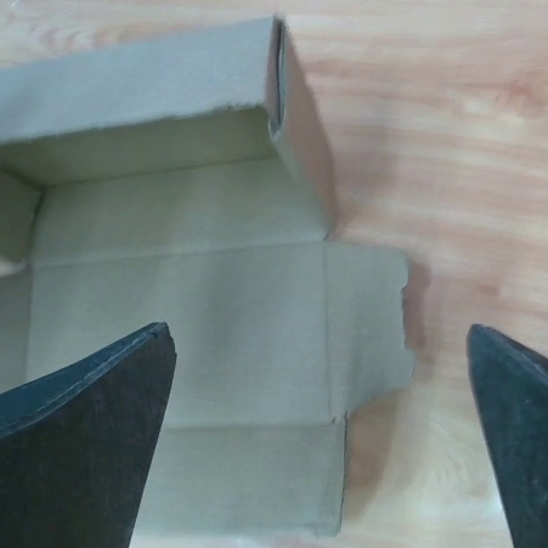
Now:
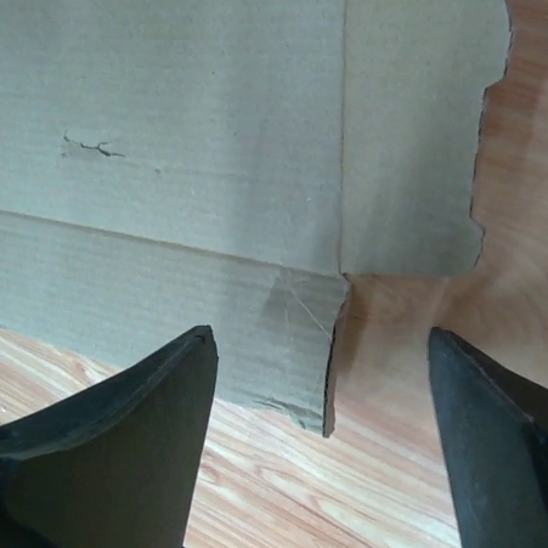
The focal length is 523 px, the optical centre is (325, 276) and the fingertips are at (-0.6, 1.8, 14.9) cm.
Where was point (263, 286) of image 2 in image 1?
[277, 442]
